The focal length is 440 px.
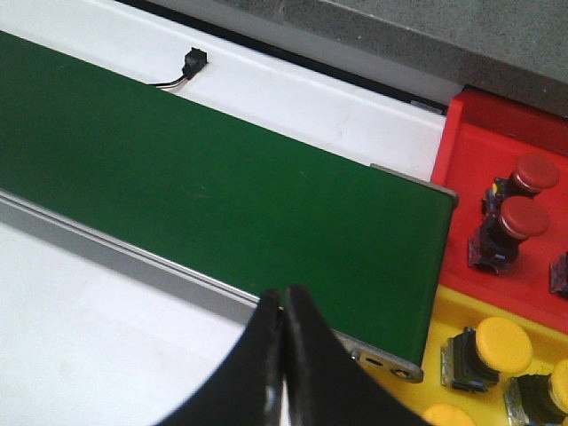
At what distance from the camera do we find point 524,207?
0.359m

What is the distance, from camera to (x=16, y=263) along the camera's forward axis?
378 mm

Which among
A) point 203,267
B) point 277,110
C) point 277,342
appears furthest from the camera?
point 277,110

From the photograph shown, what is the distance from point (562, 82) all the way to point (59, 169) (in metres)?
0.463

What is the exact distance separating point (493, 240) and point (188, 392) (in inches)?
11.09

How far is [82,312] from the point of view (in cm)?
35.9

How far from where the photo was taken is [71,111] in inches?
15.12

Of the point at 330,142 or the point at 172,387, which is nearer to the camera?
the point at 172,387

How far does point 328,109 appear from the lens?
506 millimetres

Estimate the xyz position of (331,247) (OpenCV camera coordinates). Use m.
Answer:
(0.039, 0.034, 0.335)

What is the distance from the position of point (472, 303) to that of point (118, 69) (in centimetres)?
44.3

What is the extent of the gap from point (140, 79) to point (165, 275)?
24.6 cm

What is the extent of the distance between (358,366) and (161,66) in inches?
19.86

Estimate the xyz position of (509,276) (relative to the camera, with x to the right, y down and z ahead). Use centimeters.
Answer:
(21.2, 6.8, 40.9)

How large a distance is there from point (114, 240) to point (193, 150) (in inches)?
3.94

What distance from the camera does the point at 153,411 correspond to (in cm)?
32.5

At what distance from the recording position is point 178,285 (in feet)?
1.243

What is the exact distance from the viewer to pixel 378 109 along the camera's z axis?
20.18 inches

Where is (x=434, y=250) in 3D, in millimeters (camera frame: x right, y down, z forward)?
(119, 37, 342)

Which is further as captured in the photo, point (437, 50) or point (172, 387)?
point (437, 50)

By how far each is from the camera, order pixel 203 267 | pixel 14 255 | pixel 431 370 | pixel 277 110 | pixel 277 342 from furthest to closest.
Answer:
pixel 277 110, pixel 14 255, pixel 431 370, pixel 203 267, pixel 277 342

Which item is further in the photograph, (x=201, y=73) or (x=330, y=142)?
(x=201, y=73)

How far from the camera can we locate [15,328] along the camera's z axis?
348 millimetres
